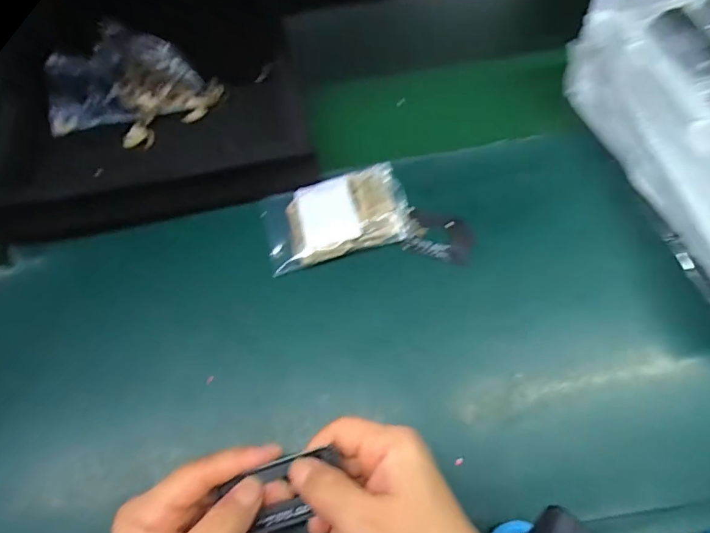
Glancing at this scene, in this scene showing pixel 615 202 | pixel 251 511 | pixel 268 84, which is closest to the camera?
pixel 251 511

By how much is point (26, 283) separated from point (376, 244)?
35.0 cm

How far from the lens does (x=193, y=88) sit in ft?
1.512

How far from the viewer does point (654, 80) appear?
366mm

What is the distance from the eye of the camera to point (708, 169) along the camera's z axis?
337mm

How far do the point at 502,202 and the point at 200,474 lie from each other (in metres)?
0.340

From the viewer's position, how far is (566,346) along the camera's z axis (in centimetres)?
39.4

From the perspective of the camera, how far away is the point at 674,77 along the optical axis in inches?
14.34

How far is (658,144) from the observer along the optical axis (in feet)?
1.201

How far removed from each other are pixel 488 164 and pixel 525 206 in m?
0.054

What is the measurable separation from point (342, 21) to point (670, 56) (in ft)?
1.253

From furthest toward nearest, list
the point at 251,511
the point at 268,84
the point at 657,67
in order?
the point at 268,84 → the point at 657,67 → the point at 251,511

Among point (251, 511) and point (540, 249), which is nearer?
point (251, 511)

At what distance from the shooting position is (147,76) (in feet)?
1.461

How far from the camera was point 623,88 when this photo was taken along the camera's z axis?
0.390 metres

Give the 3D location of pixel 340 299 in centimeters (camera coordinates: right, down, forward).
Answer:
(-1.3, 3.0, 38.7)

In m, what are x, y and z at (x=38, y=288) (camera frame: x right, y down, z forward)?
(-0.335, 0.023, 0.449)

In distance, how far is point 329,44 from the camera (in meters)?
0.565

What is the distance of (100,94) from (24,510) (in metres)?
0.498

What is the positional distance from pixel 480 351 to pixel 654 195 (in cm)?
21.2

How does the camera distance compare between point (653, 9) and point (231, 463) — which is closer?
point (231, 463)

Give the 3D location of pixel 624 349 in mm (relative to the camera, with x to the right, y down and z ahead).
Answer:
(244, 75, 389)
